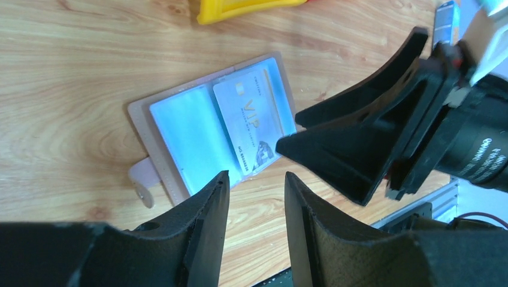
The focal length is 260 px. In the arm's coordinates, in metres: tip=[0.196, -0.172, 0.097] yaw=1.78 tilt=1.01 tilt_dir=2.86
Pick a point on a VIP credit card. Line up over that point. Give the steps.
VIP credit card: pixel (244, 92)
Going straight down, the gripper lands at: (197, 163)
Error right in the image ≈ 0.046 m
Error up in the image ≈ 0.062 m
Image right, in the arm's axes = (cos(yaw), sin(yaw)) = (cos(1.78), sin(1.78)) = (-0.208, 0.978)
Image up, in the arm's axes = (-sin(yaw), cos(yaw)) = (-0.978, -0.208)
Move = error right × image right + error up × image up = 0.046 × (-0.208, 0.978) + 0.062 × (-0.978, -0.208) = (-0.070, 0.032) m
New position = tip + move = (0.196, -0.172) + (-0.070, 0.032) = (0.126, -0.140) m
Length of the move = √((-0.070)² + 0.032²) = 0.077 m
Lined up before moving (within 0.02 m)? 0.077 ≥ 0.02, so no
